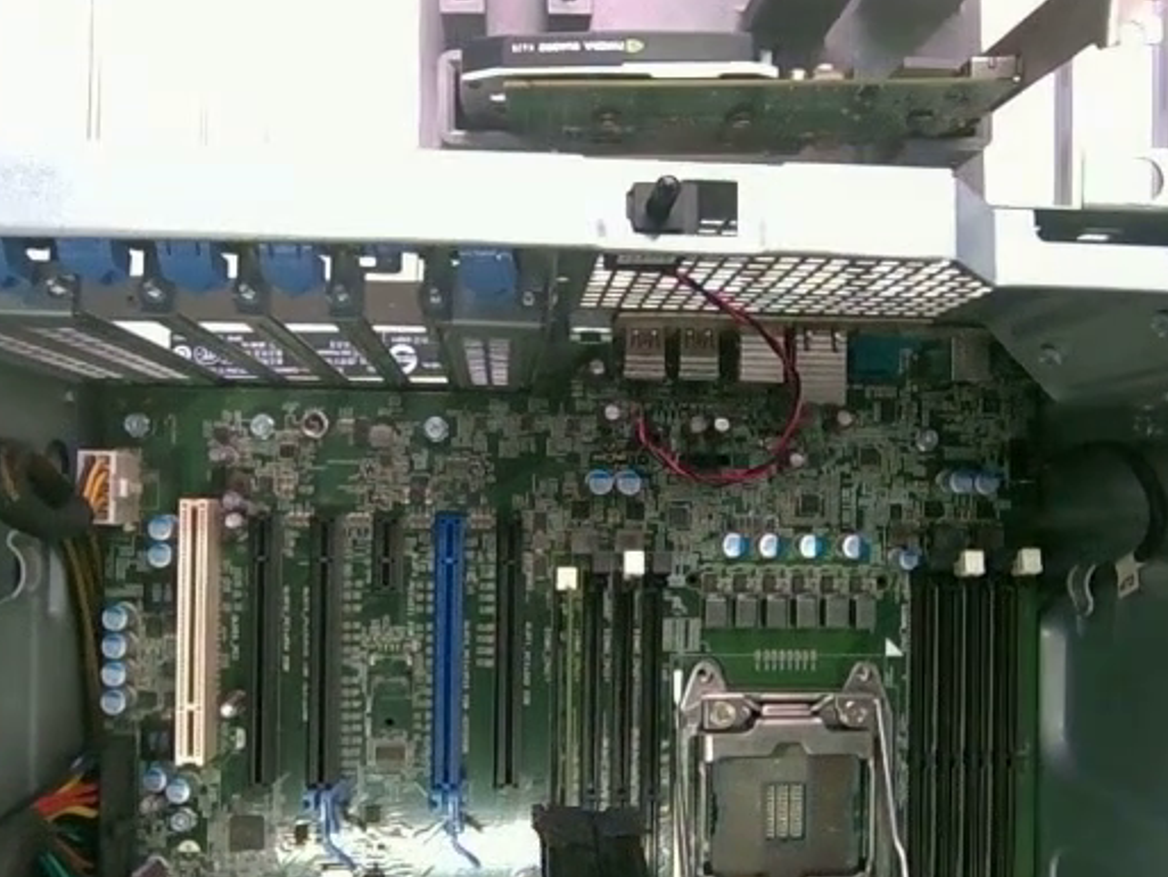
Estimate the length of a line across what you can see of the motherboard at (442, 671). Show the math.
Actual size ≈ 27.9 cm
Opposite edges: (102, 693), (916, 641)
Apparent size = √((916 − 102)² + (693 − 641)²) = 816 px
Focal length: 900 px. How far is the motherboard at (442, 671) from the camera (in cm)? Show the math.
Depth = focal length × actual size / apparent size = 900 × 27.9 / 816 = 30.8 cm
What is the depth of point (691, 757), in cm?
31.0
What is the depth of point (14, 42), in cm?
31.3
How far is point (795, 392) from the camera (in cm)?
28.6
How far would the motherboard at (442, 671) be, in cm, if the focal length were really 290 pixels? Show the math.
Depth = focal length × actual size / apparent size = 290 × 27.9 / 816 = 9.9 cm
